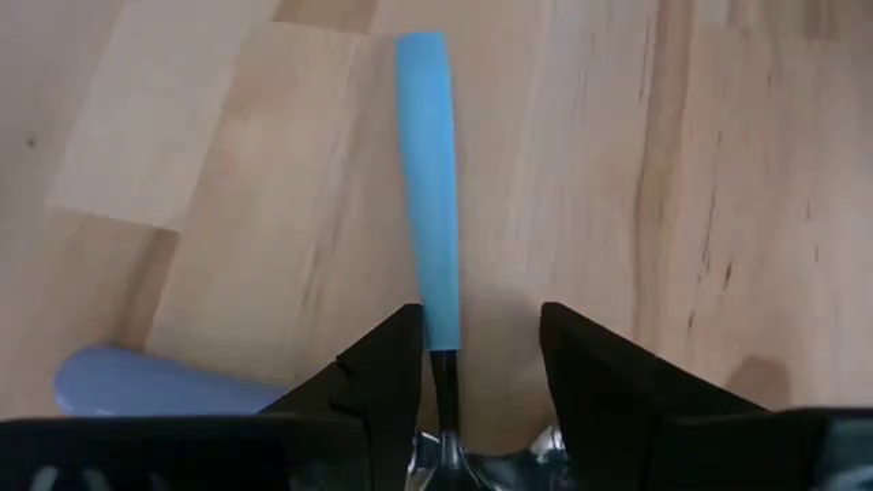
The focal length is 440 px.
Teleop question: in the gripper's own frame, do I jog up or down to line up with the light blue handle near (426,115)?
up

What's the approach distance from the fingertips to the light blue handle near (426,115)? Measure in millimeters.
around 20 mm

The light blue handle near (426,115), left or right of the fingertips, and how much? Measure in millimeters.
15 mm to the left

